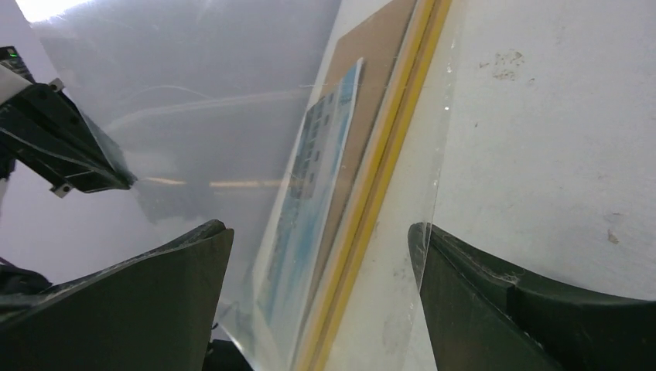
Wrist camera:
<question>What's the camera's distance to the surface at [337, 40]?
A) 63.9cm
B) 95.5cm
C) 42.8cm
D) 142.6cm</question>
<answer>A) 63.9cm</answer>
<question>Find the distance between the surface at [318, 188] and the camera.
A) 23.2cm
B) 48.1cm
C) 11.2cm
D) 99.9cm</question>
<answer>B) 48.1cm</answer>
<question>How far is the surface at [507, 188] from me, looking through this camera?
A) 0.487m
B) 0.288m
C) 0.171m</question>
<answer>C) 0.171m</answer>
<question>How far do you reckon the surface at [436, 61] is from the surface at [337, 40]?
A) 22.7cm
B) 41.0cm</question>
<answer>B) 41.0cm</answer>
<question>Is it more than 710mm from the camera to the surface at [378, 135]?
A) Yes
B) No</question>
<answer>B) No</answer>
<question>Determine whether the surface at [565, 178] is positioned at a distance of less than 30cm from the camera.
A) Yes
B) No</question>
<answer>A) Yes</answer>
